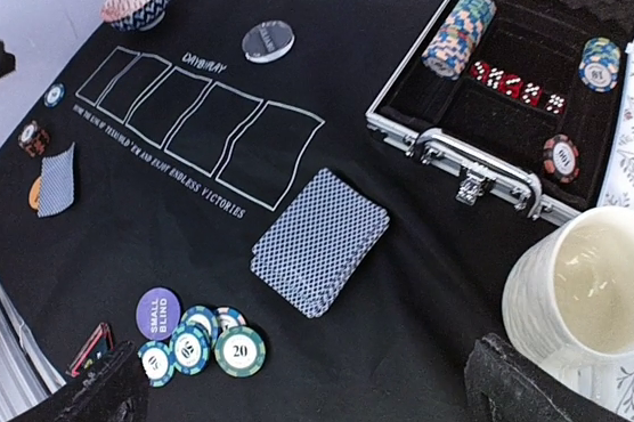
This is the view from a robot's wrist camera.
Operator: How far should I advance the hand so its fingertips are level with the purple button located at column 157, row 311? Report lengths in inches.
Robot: Approx. 6.3 inches.
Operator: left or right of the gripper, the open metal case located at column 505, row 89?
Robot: Confirmed: right.
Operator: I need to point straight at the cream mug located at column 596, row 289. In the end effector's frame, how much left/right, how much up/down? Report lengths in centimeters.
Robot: To center the cream mug located at column 596, row 289 on the tool axis, the gripper moves 21.9 centimeters to the right and 9.0 centimeters down.
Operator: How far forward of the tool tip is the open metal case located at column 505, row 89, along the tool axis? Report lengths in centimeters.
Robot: Something like 25.0 centimeters.
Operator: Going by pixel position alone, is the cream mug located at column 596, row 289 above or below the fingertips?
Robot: In the image, the cream mug located at column 596, row 289 is above the fingertips.
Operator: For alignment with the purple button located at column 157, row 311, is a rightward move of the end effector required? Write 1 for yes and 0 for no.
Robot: 0
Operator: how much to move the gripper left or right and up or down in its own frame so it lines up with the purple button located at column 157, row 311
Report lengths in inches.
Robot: Go 4.9 inches to the left and 6.1 inches down.
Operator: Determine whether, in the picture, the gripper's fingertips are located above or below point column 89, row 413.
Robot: The gripper's fingertips appear above point column 89, row 413 in the picture.
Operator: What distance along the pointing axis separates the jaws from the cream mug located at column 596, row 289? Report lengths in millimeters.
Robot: Still 98 millimeters.
